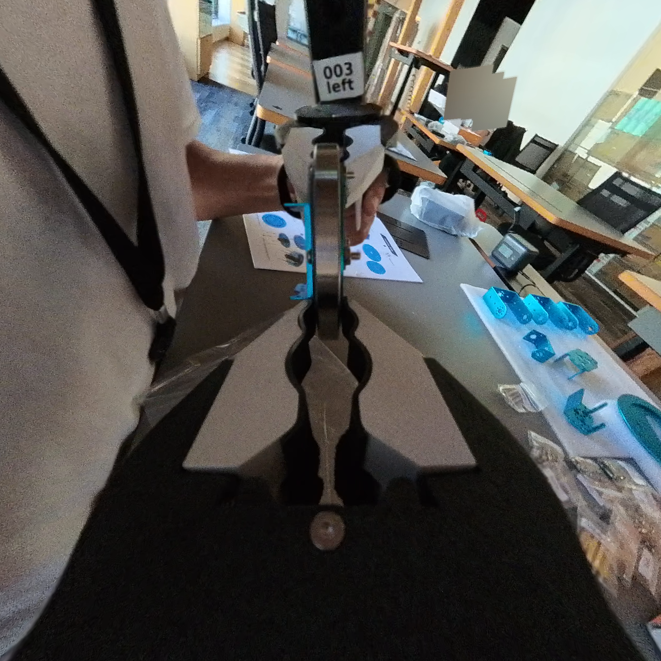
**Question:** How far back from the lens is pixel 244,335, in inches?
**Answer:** Approx. 11.6 inches.

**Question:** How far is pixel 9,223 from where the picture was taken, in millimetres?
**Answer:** Approx. 107 millimetres.

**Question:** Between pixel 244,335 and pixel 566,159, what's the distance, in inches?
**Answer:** Approx. 231.1 inches.

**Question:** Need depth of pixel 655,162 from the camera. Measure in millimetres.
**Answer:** Approx. 3300 millimetres.

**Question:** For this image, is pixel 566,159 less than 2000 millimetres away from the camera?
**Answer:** Nope.

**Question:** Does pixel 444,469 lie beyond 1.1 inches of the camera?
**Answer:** Yep.

